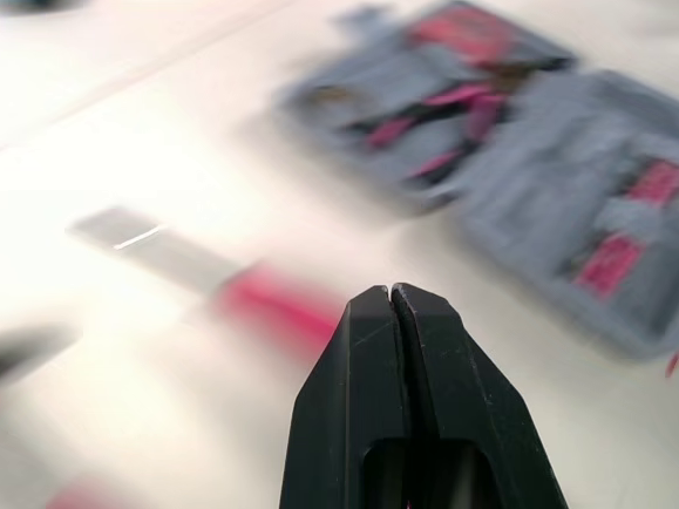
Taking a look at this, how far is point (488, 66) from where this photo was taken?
13.03 inches

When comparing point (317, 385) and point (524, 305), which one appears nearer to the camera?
point (317, 385)

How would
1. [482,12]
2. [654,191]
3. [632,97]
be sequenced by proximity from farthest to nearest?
[482,12], [632,97], [654,191]

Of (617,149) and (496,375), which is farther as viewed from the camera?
(617,149)

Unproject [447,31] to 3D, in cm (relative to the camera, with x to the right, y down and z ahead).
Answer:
(8.1, -16.8, 34.7)

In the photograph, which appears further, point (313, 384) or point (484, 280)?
point (484, 280)

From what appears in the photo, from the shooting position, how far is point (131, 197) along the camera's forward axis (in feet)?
0.86

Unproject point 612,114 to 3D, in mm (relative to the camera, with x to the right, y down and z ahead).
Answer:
(189, -97, 316)

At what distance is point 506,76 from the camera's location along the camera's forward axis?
32.4cm

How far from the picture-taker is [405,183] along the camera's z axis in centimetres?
26.0

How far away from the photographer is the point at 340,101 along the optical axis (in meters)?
0.30

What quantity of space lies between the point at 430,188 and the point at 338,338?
0.650 ft

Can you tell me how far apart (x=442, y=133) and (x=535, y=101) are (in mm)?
81

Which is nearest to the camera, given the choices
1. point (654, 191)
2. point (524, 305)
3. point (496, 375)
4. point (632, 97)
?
point (496, 375)

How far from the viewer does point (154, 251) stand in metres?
0.24

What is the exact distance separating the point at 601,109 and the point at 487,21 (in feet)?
0.37

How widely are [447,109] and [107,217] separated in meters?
0.21

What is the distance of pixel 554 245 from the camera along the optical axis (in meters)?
0.24

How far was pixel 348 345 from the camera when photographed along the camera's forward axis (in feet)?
0.23

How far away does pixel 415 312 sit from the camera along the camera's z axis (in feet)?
0.25

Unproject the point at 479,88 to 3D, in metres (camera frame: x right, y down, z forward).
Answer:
(0.095, -0.113, 0.314)

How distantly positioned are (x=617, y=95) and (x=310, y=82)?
0.708ft
